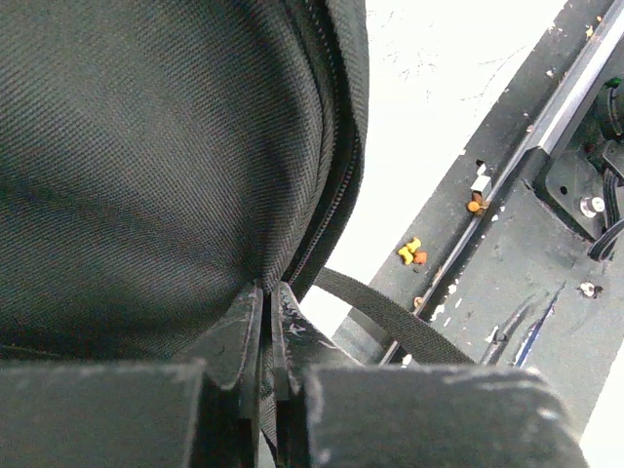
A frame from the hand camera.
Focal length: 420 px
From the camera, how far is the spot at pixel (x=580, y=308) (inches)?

11

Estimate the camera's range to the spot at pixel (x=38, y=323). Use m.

0.15

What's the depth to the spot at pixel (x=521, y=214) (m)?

0.28

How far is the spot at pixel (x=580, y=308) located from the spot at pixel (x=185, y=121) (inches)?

10

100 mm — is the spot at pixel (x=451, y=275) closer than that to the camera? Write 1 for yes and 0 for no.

0

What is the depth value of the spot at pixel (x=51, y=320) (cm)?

15

